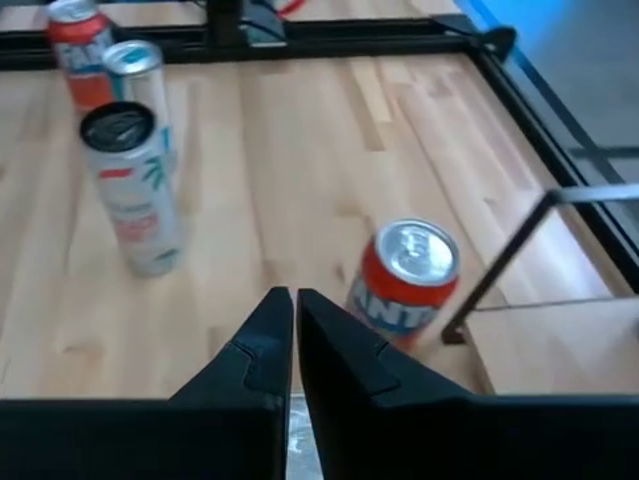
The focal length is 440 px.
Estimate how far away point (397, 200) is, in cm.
47.3
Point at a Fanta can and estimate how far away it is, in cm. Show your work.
Position in the image: (404, 282)
Endpoints: (365, 249), (444, 305)
Size in pixels = sqrt((444 - 365)^2 + (305 - 249)^2) = 97 px
True size: about 6.1 cm
Depth = focal length * true size / size in pixels = 440 * 6.1 / 97 = 27.7 cm
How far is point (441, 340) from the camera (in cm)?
37.5
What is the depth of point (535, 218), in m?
0.249
